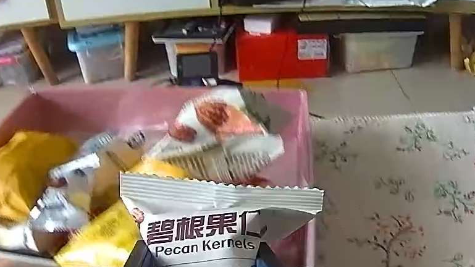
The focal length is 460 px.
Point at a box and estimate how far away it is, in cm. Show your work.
Pixel: (279, 55)
Edge pixels: (237, 58), (328, 51)
Size in the image = √((328 - 237)² + (58 - 51)²) = 91 px
Actual size ≈ 22.6 cm
Depth = focal length × actual size / size in the image = 460 × 22.6 / 91 = 114.2 cm
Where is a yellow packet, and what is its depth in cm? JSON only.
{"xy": [8, 181], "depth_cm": 29.0}
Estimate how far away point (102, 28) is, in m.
1.150
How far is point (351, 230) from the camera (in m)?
0.298
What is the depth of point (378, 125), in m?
0.392
